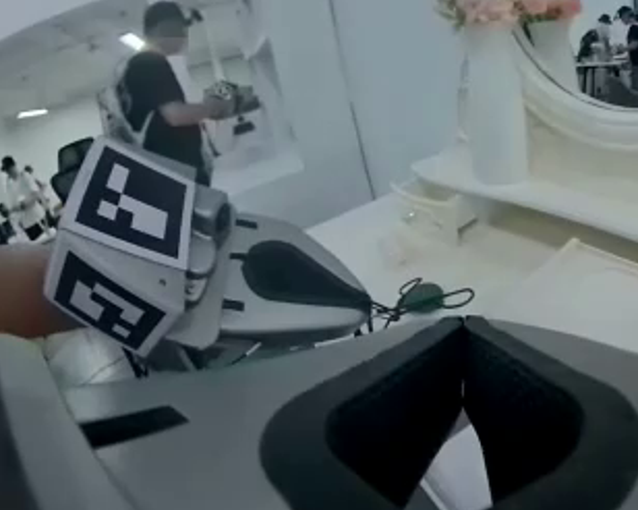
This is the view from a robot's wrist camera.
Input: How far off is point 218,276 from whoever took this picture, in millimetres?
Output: Approximately 206mm
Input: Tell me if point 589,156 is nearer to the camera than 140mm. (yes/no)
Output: No
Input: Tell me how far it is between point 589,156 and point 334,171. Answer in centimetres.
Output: Approximately 102cm
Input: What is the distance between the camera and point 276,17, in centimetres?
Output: Approximately 95cm
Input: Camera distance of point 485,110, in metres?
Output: Approximately 0.36m
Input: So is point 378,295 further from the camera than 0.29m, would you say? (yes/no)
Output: Yes
